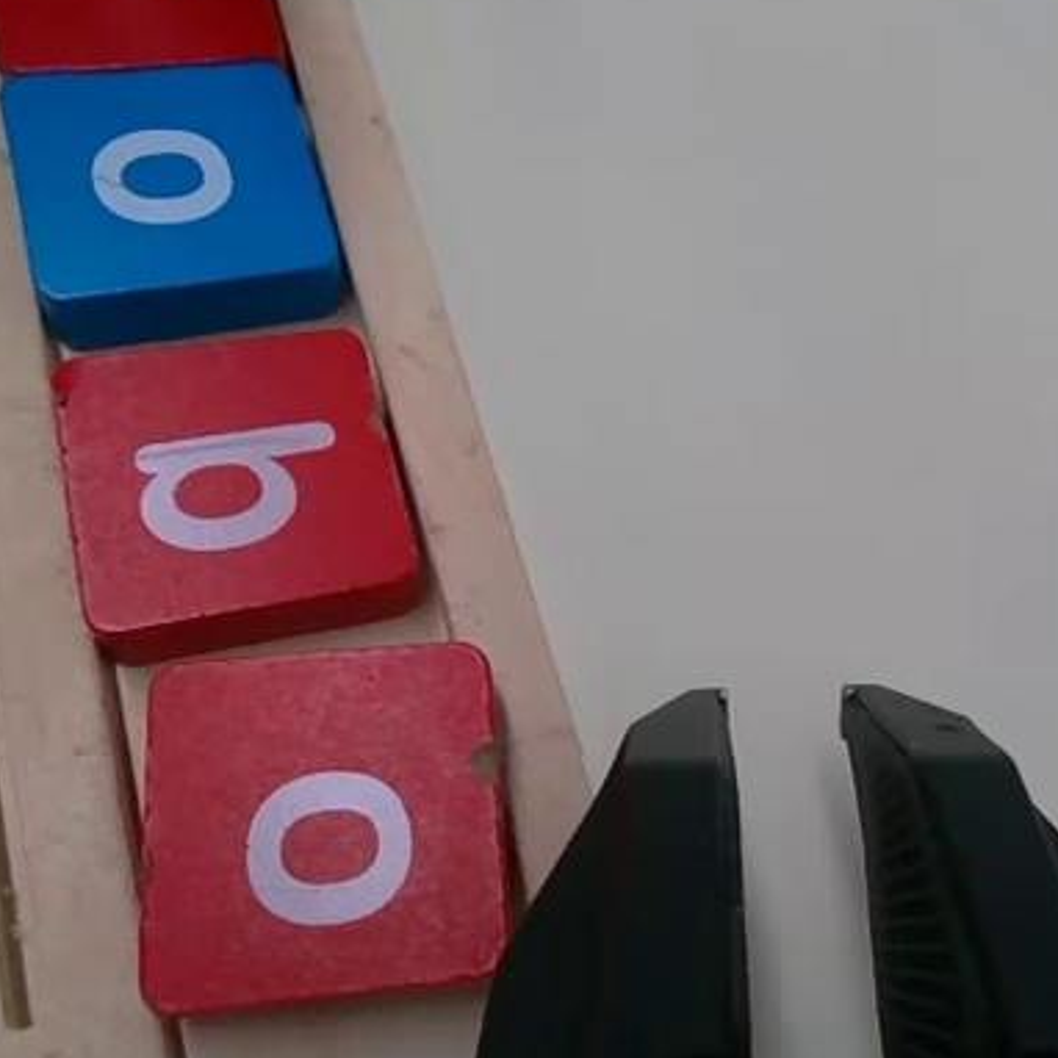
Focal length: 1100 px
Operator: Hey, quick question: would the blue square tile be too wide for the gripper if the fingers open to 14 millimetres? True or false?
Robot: true
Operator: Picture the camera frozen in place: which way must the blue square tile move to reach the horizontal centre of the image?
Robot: right
